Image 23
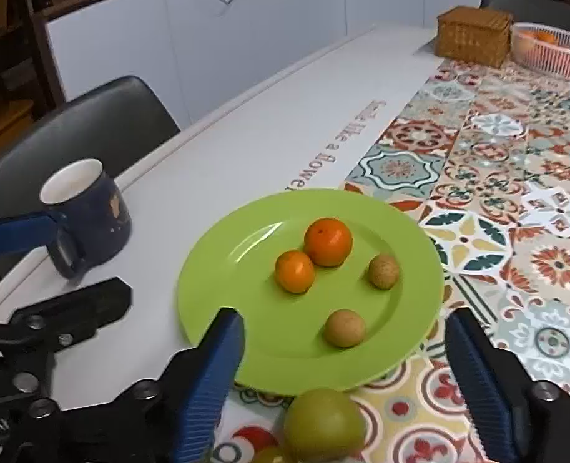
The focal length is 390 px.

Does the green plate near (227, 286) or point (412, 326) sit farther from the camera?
The green plate near (227, 286)

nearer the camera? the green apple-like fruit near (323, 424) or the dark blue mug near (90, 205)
The green apple-like fruit

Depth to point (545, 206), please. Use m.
0.352 meters

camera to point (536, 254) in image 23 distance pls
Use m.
0.306 meters

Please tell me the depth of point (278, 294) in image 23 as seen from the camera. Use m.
0.315 meters

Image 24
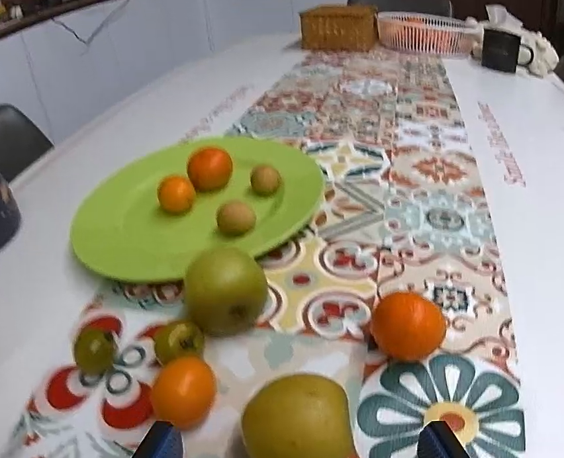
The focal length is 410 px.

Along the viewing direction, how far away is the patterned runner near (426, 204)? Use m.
0.332 meters

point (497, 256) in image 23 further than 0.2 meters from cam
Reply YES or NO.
YES

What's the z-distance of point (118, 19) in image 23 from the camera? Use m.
0.854 meters

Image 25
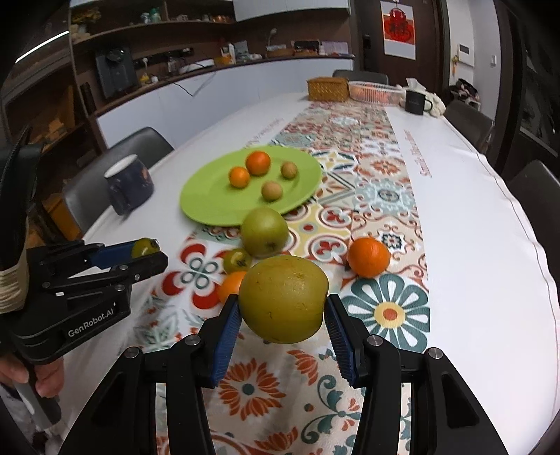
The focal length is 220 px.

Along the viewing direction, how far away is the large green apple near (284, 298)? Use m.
0.097 meters

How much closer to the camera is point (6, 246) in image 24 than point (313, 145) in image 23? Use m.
0.146 meters

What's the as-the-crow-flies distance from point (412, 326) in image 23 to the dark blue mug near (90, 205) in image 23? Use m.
0.304 meters

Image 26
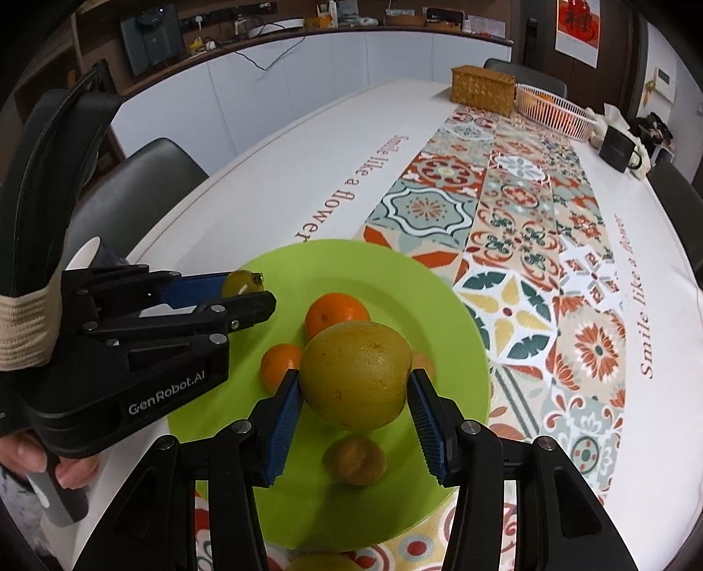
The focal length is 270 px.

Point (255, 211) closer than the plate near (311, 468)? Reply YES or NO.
NO

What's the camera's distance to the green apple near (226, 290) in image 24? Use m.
0.212 meters

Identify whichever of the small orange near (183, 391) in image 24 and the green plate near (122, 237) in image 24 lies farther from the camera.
The green plate

